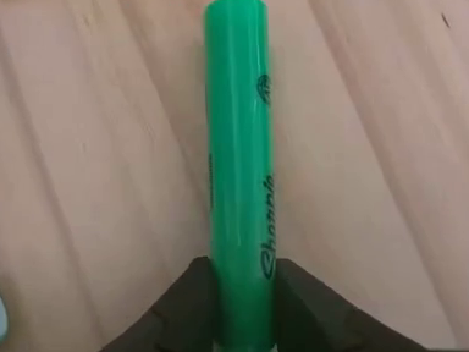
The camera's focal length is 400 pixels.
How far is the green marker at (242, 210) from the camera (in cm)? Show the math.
Physical size ≈ 1.5 cm
Endpoints: (210, 210), (272, 210)
Apparent size = 272 - 210 = 62 px
Distance from the camera = focal length × physical size / apparent size = 400 × 1.5 / 62 = 9.7 cm
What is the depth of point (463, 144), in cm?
11.5
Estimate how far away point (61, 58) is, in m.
0.107
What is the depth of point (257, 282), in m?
0.091
